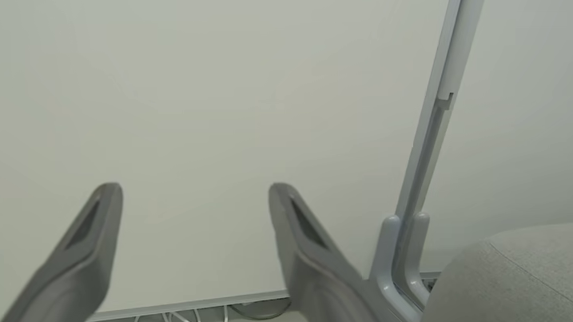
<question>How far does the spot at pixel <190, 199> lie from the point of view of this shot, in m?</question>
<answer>~0.672m</answer>
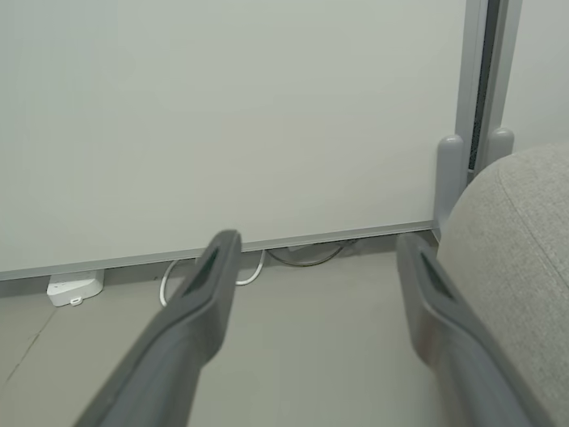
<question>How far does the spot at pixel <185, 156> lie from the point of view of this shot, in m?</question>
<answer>~0.623m</answer>
